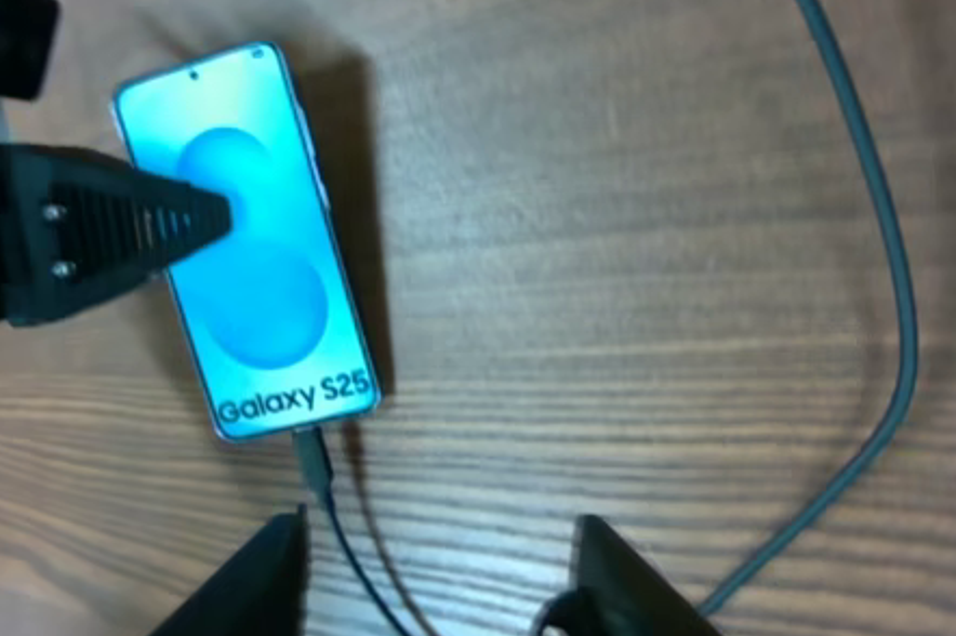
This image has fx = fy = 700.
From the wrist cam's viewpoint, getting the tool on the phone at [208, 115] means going up.
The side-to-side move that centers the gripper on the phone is 3.5 in to the left.
